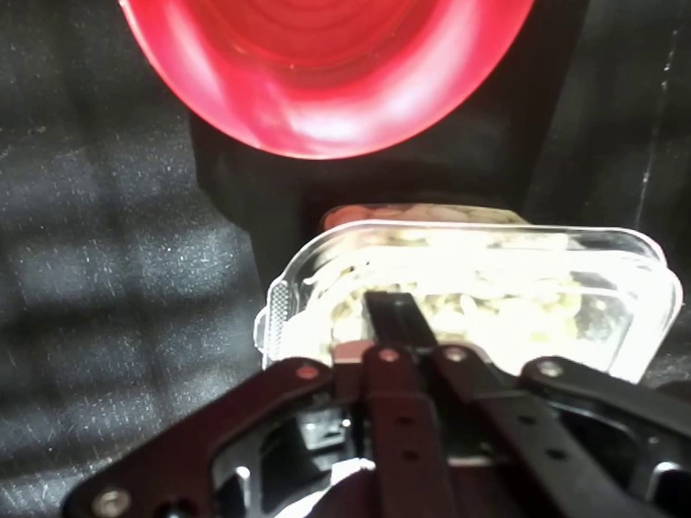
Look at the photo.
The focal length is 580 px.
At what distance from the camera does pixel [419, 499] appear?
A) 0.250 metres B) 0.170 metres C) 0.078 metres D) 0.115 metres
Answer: C
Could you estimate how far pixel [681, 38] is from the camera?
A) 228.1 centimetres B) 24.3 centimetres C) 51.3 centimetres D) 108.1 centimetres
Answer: B
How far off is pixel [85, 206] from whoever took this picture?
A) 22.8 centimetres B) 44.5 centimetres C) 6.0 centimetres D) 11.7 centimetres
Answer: A
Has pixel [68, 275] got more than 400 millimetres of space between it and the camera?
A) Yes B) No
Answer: B
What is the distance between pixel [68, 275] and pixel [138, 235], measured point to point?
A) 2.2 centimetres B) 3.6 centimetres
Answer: B
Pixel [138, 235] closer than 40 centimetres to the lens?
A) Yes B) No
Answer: A
